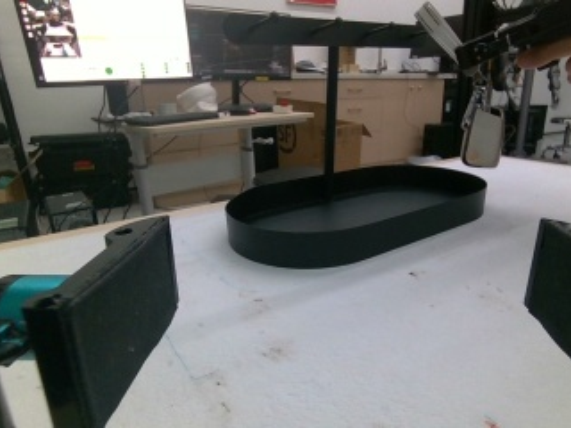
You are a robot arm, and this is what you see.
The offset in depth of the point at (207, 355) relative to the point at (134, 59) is -1.43 m.
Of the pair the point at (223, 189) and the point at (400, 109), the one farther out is the point at (400, 109).
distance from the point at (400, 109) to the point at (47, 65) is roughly 2.37 m
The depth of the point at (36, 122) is 2.77 m.
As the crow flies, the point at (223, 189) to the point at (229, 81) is 0.67 m.
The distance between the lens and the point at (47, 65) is 1.47 m.
